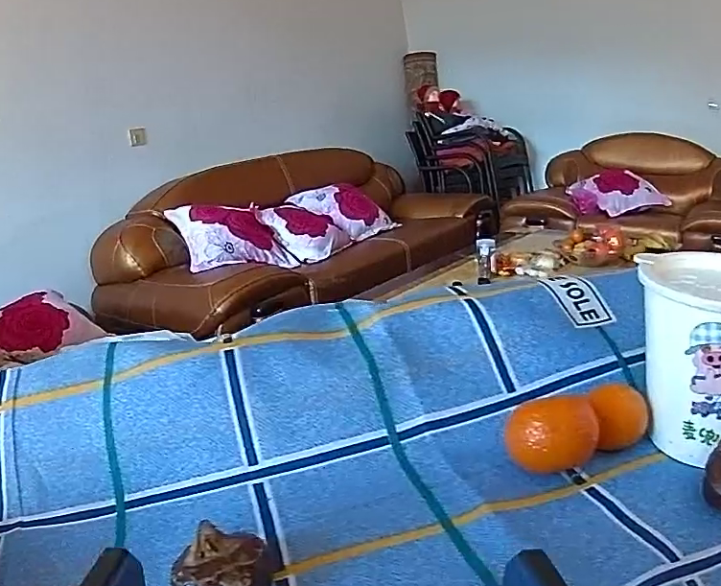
Measured from the camera, the farther of point (634, 189) and point (518, 490) is point (634, 189).
Relative to the camera, point (453, 29) is deeper than point (657, 526) by 13.2 feet.
Seen from the camera, point (495, 44) lies at a depth of 13.5 feet.
As the crow flies, point (453, 29) to point (634, 189) is 6.7 feet.
The picture puts point (568, 161) at a depth of 12.1 feet.
